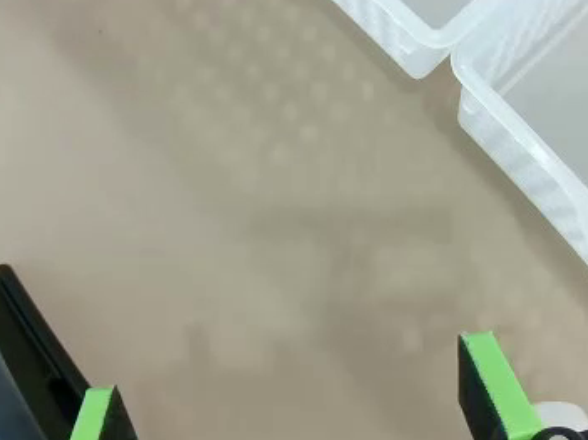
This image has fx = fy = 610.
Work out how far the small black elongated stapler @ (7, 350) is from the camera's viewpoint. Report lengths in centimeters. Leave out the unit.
21.9
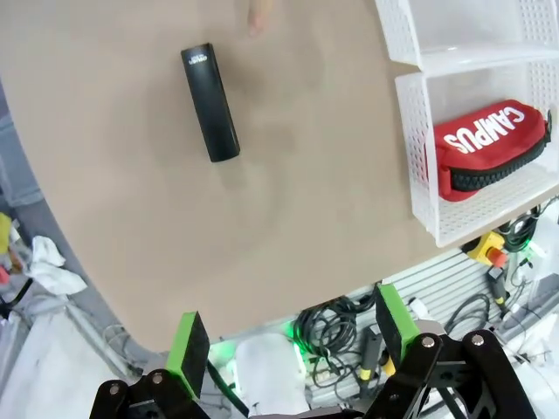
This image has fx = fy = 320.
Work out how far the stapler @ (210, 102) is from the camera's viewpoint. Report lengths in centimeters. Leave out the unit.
26.9
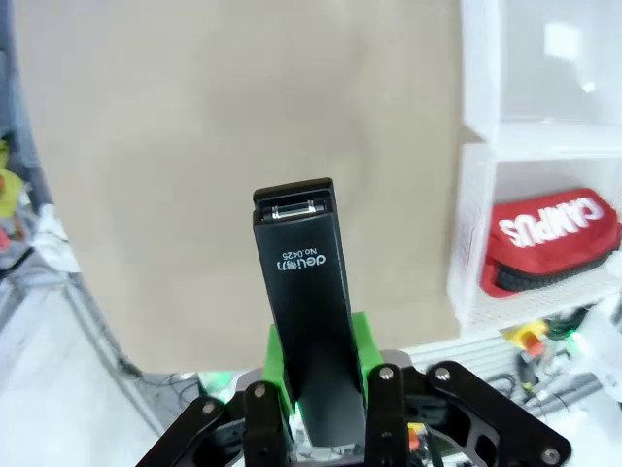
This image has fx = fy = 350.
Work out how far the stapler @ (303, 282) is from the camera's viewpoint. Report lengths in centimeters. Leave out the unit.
11.7
